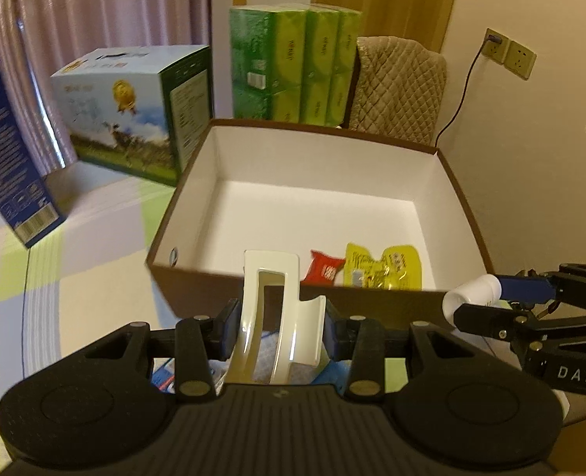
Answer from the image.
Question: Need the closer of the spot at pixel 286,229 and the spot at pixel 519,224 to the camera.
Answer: the spot at pixel 286,229

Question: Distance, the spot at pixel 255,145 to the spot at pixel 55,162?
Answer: 1273 mm

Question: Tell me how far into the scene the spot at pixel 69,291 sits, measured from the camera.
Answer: 304 mm

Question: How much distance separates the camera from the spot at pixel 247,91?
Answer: 416 mm

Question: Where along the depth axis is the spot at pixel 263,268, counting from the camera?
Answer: 150 mm

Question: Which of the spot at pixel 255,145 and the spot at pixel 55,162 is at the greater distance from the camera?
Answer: the spot at pixel 55,162

